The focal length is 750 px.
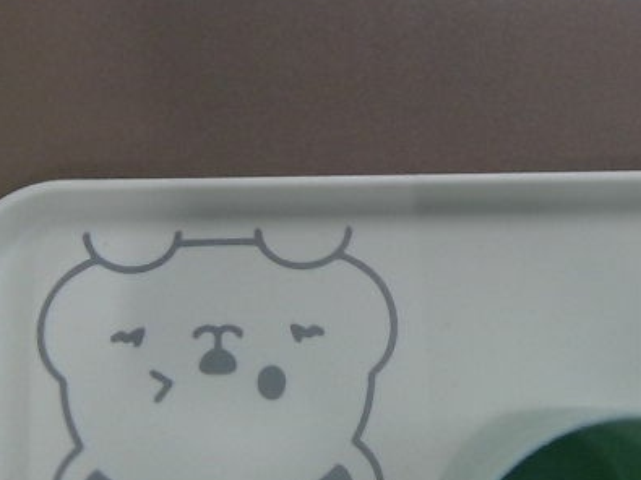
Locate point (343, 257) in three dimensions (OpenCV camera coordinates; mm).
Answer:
(7, 5, 221)

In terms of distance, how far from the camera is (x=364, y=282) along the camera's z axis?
221 mm

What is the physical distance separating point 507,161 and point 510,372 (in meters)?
0.062

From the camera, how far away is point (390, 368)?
219 millimetres

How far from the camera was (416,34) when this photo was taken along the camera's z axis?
224mm

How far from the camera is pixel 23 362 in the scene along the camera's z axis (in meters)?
0.225

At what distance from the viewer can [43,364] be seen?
0.738ft

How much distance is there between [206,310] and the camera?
223 mm

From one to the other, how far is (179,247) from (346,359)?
2.31 inches

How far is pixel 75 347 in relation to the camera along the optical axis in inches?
8.85

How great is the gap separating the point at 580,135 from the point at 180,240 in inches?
4.83

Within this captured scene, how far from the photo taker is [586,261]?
0.710ft

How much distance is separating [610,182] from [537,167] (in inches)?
0.85

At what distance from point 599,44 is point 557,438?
11.8 cm

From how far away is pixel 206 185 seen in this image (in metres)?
0.220

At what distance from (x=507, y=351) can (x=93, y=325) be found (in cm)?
12.0

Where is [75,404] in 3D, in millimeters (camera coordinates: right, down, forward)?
(-69, 47, 224)

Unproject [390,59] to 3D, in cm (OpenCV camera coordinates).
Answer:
(2.1, -5.5, 22.4)
